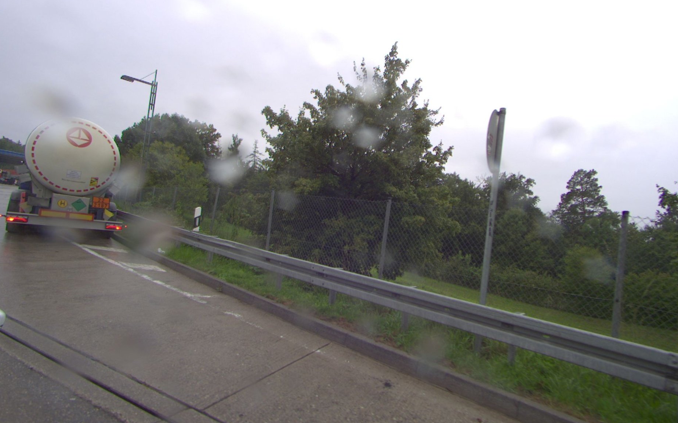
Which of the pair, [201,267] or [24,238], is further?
[24,238]

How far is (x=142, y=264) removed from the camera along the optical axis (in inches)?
318

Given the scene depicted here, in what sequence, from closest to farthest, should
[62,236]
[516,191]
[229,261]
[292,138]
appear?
[229,261] < [62,236] < [292,138] < [516,191]

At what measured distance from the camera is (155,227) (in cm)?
1032

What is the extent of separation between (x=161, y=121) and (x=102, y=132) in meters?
36.2

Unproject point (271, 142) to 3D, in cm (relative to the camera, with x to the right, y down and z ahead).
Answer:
(-240, -236, 1303)

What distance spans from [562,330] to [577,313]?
8.90m

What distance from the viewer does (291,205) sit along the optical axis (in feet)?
44.9

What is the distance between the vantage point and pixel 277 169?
49.5ft

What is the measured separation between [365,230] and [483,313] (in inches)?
883

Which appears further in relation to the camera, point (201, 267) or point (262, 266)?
point (201, 267)

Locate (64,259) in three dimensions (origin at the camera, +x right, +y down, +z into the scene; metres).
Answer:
(-5.68, 0.96, 7.58)

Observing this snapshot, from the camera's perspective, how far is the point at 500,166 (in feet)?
14.4

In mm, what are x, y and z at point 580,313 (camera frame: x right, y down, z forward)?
(23420, 9553, 34430)

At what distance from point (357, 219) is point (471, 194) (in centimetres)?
5370

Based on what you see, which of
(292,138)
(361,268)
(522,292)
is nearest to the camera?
(292,138)

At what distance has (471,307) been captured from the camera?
3144cm

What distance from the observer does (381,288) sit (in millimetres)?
36700

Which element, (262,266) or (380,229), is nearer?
(262,266)

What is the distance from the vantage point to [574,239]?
58947mm

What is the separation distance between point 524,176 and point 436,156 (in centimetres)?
6184

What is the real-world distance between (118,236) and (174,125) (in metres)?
35.1

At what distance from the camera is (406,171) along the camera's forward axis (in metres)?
13.7
